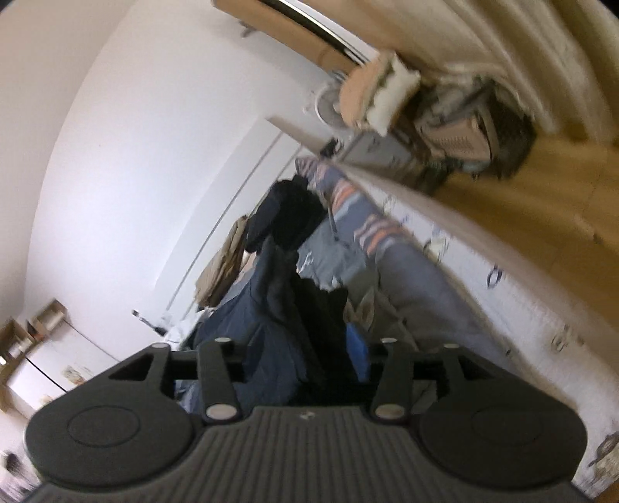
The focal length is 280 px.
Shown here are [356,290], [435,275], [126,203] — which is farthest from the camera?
[126,203]

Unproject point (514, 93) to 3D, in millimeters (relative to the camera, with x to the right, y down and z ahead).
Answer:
(663, -531, 627)

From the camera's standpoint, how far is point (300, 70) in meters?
1.577

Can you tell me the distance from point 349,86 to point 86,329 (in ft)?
10.546

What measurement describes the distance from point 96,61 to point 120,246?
5.284 feet

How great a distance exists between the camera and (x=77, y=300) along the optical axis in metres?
2.237

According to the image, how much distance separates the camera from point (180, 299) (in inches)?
88.05

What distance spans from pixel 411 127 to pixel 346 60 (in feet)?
2.011

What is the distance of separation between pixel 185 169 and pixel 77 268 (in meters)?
1.540

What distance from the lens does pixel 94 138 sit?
167.6 centimetres

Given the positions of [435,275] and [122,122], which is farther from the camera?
[122,122]

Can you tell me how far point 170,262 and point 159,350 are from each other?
2.261 meters

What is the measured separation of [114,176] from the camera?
1.814m

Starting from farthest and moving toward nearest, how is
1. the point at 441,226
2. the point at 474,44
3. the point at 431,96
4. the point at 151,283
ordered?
1. the point at 151,283
2. the point at 431,96
3. the point at 474,44
4. the point at 441,226

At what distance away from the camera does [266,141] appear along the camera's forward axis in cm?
174.2

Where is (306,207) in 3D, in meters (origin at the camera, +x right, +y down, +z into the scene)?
(-0.002, -0.148, 0.805)

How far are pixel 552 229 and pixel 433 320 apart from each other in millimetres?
660

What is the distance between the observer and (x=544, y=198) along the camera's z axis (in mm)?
635

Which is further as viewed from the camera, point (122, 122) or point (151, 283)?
point (151, 283)

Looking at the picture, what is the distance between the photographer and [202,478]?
36 millimetres

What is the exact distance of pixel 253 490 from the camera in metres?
0.035

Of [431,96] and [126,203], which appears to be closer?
[431,96]

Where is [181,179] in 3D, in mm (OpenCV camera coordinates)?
(-882, -566, 1844)
